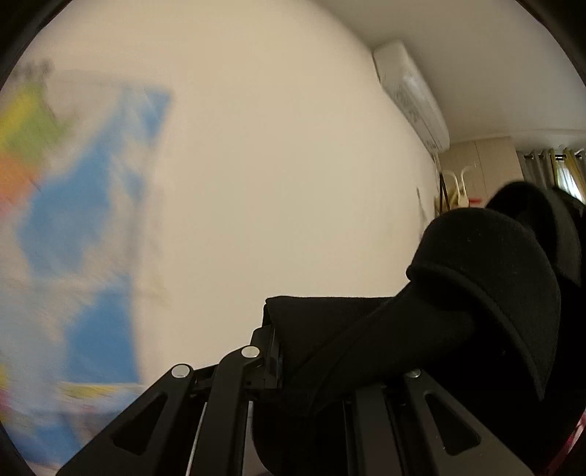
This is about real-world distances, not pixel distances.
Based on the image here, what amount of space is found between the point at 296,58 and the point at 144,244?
504 mm

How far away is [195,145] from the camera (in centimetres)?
23.7

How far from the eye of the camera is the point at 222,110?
10.29 inches

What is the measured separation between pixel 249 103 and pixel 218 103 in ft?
0.188

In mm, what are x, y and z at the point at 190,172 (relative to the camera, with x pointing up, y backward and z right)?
(93, -235, -121)

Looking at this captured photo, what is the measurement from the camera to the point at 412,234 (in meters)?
0.732

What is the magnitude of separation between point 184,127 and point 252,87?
6.04 inches

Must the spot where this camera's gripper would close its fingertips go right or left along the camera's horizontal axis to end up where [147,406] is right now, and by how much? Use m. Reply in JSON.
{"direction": "left", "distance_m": 0.046}

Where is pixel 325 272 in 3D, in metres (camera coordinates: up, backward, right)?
(-0.036, -0.379, 0.054)

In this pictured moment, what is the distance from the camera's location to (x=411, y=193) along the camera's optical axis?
771mm

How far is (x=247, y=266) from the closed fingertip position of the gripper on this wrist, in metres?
0.161

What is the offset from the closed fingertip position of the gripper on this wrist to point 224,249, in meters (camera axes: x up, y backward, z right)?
(0.037, -0.130, -0.082)

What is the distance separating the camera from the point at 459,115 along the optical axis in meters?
1.136

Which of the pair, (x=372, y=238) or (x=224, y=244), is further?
(x=372, y=238)

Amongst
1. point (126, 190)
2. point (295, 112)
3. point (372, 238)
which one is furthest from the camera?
point (372, 238)

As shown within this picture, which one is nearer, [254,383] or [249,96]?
[254,383]

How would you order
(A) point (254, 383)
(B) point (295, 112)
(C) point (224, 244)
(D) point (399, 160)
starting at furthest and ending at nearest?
(D) point (399, 160), (B) point (295, 112), (C) point (224, 244), (A) point (254, 383)

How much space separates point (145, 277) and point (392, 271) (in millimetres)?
585

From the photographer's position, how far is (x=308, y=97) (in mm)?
387

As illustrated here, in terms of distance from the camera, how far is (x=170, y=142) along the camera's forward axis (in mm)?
216

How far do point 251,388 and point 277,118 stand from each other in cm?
37.5

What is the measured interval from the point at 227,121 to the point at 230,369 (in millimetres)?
307

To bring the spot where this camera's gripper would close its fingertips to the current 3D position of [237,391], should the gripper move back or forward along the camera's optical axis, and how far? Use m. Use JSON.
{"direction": "back", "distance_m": 0.069}

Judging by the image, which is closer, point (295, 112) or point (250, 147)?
point (250, 147)

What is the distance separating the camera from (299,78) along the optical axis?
0.379m

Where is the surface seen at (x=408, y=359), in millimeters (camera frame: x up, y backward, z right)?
(-41, -70, 44)

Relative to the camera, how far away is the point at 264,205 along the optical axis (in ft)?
0.992
